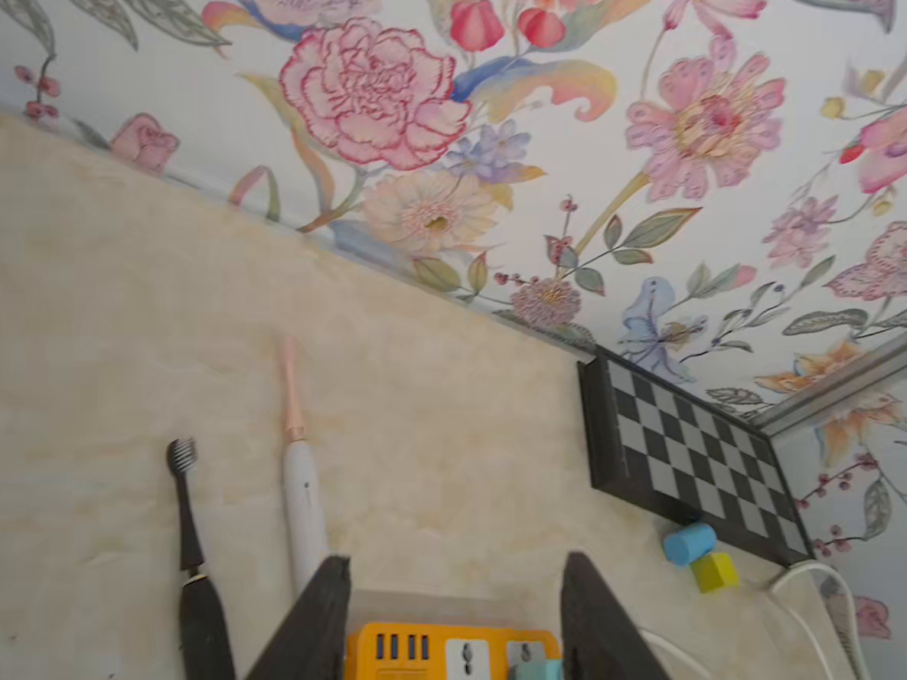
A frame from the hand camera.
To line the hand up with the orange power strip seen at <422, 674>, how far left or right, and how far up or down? left: 23 mm / down: 255 mm
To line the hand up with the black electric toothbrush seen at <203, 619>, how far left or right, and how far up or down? left: 141 mm / down: 189 mm
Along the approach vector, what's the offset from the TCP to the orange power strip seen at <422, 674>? 124 mm
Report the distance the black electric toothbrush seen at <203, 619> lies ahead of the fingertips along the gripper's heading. 115 mm
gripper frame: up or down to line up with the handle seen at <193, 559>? down
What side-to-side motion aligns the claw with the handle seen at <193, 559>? left: 158 mm
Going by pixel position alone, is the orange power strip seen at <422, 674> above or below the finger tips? below
